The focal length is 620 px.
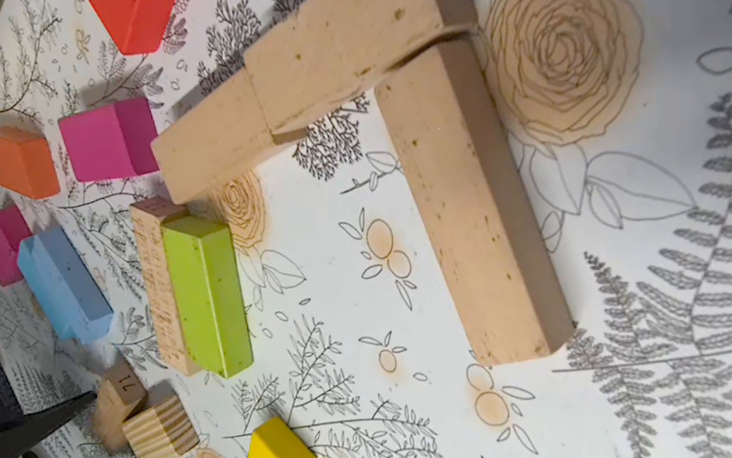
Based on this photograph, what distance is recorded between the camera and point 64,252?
0.380 meters

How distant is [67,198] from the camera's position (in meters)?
0.367

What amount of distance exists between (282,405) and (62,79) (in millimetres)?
189

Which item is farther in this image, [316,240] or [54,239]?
[54,239]

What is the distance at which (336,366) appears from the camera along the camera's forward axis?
9.33 inches

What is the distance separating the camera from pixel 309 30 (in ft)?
0.586

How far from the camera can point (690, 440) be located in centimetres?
14.4

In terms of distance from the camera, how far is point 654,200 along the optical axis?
5.39 inches

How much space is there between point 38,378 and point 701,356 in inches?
20.88

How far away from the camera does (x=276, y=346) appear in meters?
0.263

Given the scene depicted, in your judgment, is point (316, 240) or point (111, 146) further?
point (111, 146)

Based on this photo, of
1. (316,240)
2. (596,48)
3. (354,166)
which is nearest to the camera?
(596,48)

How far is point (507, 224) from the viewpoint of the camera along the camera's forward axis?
152 mm

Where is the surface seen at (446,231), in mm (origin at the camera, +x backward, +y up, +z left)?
(-163, -1, -22)

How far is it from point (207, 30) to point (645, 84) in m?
0.158

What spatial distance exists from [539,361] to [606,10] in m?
0.087

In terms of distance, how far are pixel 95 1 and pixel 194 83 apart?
0.046 meters

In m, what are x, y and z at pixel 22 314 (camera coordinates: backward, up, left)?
(-0.502, -0.065, 0.264)

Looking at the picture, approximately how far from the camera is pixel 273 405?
0.913 ft

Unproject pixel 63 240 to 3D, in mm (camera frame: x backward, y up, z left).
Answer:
(-384, -8, 177)

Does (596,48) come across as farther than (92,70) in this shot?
No

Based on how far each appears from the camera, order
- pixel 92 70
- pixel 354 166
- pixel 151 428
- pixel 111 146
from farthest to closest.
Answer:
pixel 151 428, pixel 92 70, pixel 111 146, pixel 354 166
